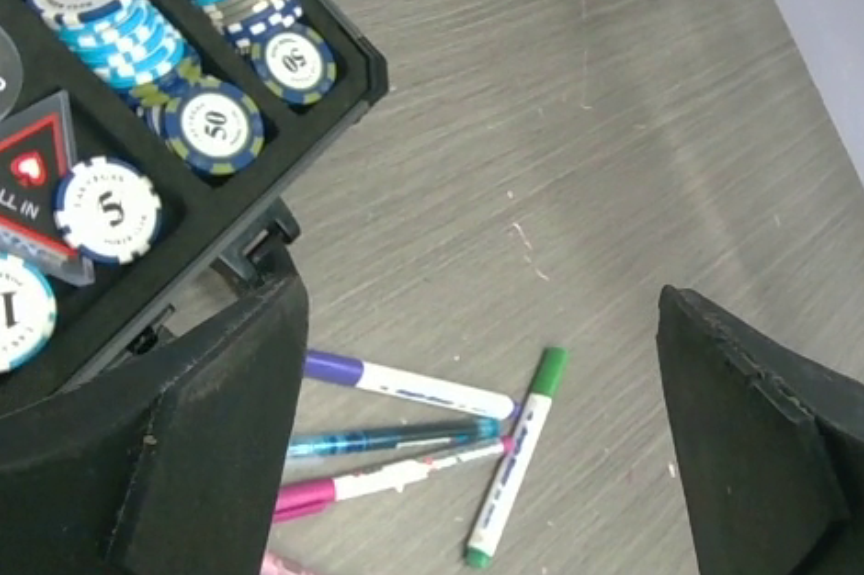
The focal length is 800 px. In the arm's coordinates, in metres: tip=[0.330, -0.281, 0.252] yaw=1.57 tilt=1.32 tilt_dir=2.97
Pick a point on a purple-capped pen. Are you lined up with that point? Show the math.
Purple-capped pen: pixel (328, 366)
Going straight down, the gripper lands at: (168, 428)
Error right in the image ~ 0.063 m
Error up in the image ~ 0.031 m
Image right, in the arm's axes = (cos(yaw), sin(yaw)) = (cos(1.57), sin(1.57)) = (0.001, 1.000)
Image up, in the arm's axes = (-sin(yaw), cos(yaw)) = (-1.000, 0.001)
Move = error right * image right + error up * image up = 0.063 * (0.001, 1.000) + 0.031 * (-1.000, 0.001) = (-0.031, 0.063) m
New position = tip + move = (0.330, -0.281) + (-0.031, 0.063) = (0.299, -0.218) m
Length of the move = sqrt((-0.031)**2 + 0.063**2) = 0.070 m
Lined up (within 0.02 m)? 0.070 >= 0.02, so no
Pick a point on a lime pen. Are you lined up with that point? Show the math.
Lime pen: pixel (489, 526)
Going straight down, the gripper lands at: (168, 428)
Error right in the image ~ 0.157 m
Error up in the image ~ -0.036 m
Image right, in the arm's axes = (cos(yaw), sin(yaw)) = (cos(1.57), sin(1.57)) = (0.001, 1.000)
Image up, in the arm's axes = (-sin(yaw), cos(yaw)) = (-1.000, 0.001)
Move = error right * image right + error up * image up = 0.157 * (0.001, 1.000) + (-0.036) * (-1.000, 0.001) = (0.036, 0.157) m
New position = tip + move = (0.330, -0.281) + (0.036, 0.157) = (0.366, -0.124) m
Length of the move = sqrt(0.036**2 + 0.157**2) = 0.161 m
Lined up (within 0.02 m)? 0.161 >= 0.02, so no
